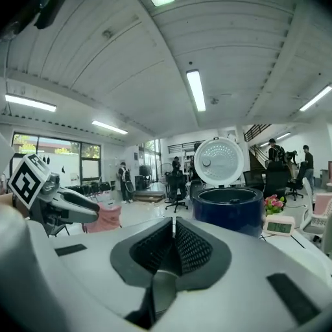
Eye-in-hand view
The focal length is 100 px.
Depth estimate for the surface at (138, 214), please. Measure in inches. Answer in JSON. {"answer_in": 100.1}
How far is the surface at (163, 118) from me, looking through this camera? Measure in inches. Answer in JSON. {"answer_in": 122.2}
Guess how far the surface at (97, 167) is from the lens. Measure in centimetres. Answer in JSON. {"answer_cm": 390.0}
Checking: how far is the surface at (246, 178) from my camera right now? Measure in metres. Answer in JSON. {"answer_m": 1.827}
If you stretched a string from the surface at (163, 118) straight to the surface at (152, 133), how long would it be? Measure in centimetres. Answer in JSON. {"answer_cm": 117.5}
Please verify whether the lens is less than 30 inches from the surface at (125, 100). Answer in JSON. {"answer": false}
